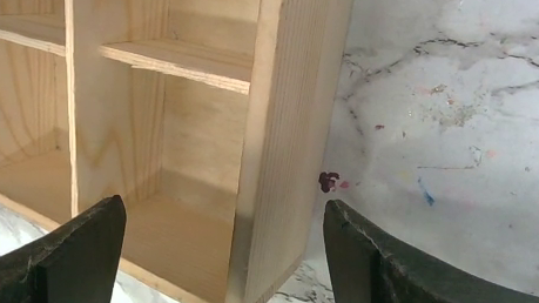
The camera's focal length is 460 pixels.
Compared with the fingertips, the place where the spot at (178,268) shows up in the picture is lower.
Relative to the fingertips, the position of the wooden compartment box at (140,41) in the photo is higher.
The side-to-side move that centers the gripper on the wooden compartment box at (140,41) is 0.032 m left.
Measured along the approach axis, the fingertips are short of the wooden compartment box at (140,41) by 0.065 m.
